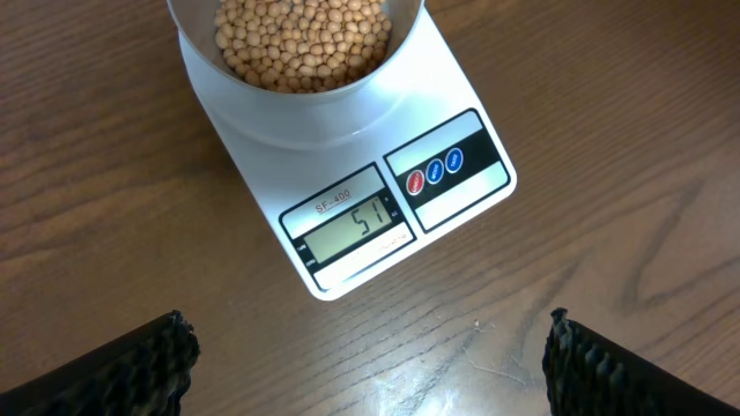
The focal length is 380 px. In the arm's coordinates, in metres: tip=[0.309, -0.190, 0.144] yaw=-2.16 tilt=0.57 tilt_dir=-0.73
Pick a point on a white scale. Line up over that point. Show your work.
White scale: at (456, 173)
Spot straight below the gripper: (350, 288)
Gap right in the picture ~ 0.065 m
Gap up in the picture ~ 0.072 m
Picture right, in the arm's axes = (cos(yaw), sin(yaw)) = (cos(-2.16), sin(-2.16)) = (-0.556, -0.831)
Picture up, in the arm's axes = (-sin(yaw), cos(yaw)) = (0.831, -0.556)
Move = gap right * picture right + gap up * picture up = 0.065 * (-0.556, -0.831) + 0.072 * (0.831, -0.556) = (0.024, -0.094) m
Target = tip + move = (0.309, -0.190) + (0.024, -0.094) = (0.333, -0.284) m
Length of the move = sqrt(0.024**2 + (-0.094)**2) = 0.097 m
Lined up already (within 0.02 m)? 0.097 >= 0.02, so no
